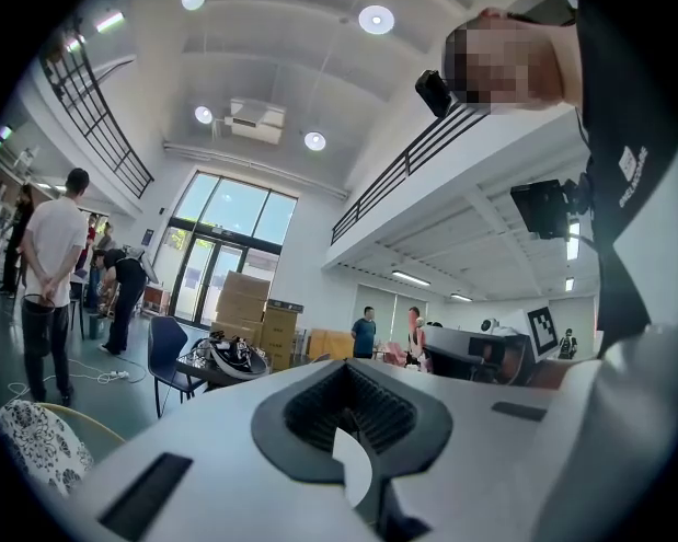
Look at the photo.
<question>How far is the point at (347, 216) from the point at (443, 289), in m? Roughly is fine. Reply in plain English.</question>
<answer>Between the point at (347, 216) and the point at (443, 289), the distance is 3.4 meters.</answer>
<question>distance from camera to the point at (321, 262), in m? Roughly is fine. Reply in plain English.</question>
<answer>From the lens, the point at (321, 262) is about 4.4 meters away.</answer>
<question>Any idea how far the point at (251, 349) is from the point at (216, 172), in m? Roughly is fine. Reply in plain English.</question>
<answer>The vector from the point at (251, 349) to the point at (216, 172) has a length of 5.4 meters.</answer>
<question>depth from camera for the point at (216, 172)
[m] Roughly is fine. Reply in plain English.</question>
<answer>Along the camera's viewing axis, the point at (216, 172) is 3.8 meters out.</answer>
<question>Which one's nearer, the point at (251, 349) or the point at (443, 289)? Reply in plain English.</question>
<answer>Of the point at (251, 349) and the point at (443, 289), nearest the camera position is the point at (251, 349).</answer>
